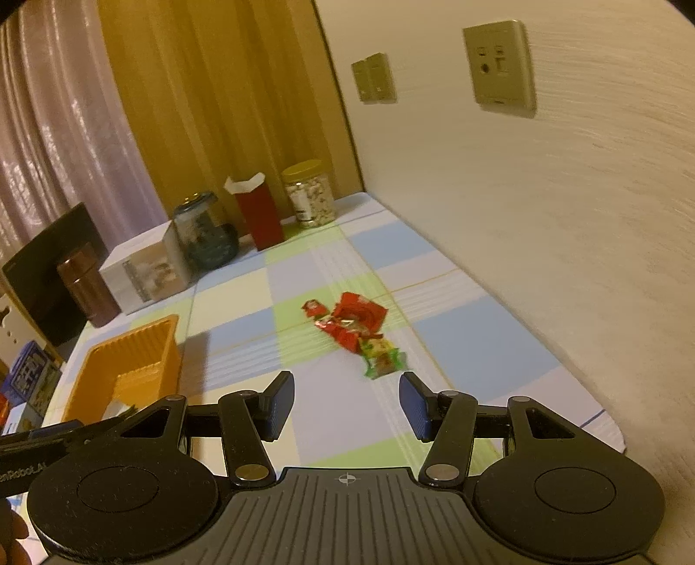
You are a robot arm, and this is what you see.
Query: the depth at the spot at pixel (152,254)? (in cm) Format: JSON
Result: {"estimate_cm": 61.0}
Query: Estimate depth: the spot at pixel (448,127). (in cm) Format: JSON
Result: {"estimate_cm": 35.6}
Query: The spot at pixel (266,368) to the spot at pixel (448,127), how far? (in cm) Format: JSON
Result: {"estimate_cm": 39.5}
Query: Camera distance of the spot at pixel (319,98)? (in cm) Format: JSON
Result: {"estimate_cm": 67.7}
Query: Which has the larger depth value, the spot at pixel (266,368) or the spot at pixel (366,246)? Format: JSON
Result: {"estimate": "spot at pixel (366,246)"}
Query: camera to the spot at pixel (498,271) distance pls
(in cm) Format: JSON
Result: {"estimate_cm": 38.5}
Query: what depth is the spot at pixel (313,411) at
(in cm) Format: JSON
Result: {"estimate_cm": 34.6}
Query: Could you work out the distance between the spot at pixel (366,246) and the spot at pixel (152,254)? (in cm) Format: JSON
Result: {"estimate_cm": 45.8}
